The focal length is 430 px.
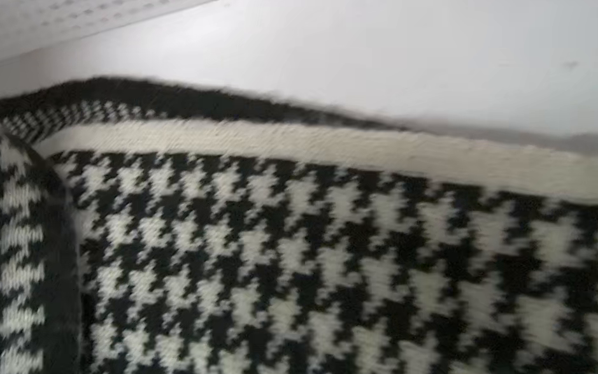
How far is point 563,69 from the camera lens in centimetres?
18.8

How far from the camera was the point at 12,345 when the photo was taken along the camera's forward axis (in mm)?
166

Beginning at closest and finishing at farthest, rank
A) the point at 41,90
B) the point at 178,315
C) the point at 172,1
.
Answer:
the point at 178,315, the point at 172,1, the point at 41,90

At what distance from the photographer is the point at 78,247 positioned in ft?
0.67

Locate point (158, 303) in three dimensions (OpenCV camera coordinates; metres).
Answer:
(-0.065, 0.050, 0.193)

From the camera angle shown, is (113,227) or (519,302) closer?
(519,302)

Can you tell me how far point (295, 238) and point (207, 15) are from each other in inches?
5.42

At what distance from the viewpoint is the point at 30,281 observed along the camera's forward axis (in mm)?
172

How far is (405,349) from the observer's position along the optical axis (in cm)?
16.5

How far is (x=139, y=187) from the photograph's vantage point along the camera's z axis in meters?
0.21

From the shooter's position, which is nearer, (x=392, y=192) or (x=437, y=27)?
(x=392, y=192)

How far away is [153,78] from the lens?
24.1cm

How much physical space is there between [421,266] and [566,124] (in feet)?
0.26

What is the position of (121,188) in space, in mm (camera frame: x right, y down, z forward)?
(-92, 0, 210)

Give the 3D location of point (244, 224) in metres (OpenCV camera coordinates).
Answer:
(-0.025, 0.015, 0.190)

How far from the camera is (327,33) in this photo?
218 millimetres

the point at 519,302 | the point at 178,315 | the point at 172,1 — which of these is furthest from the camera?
the point at 172,1

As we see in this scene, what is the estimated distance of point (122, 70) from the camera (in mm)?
249

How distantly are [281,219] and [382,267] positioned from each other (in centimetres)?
4.4

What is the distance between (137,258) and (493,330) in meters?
0.15

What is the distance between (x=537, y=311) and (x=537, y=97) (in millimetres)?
81

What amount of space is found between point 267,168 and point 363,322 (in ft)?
0.23

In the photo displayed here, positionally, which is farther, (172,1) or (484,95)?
(172,1)
